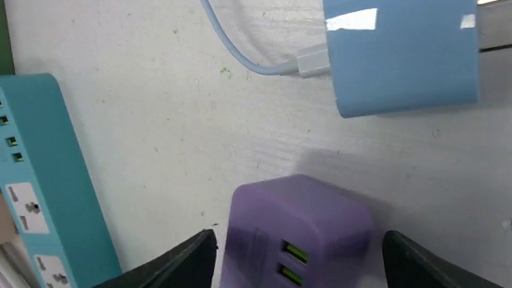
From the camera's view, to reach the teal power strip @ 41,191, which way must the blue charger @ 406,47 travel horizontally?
left
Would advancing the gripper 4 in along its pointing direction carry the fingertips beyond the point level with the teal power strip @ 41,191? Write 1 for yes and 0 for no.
1
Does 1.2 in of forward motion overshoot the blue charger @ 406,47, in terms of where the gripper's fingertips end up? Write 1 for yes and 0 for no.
1
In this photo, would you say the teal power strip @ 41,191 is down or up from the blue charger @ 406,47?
down
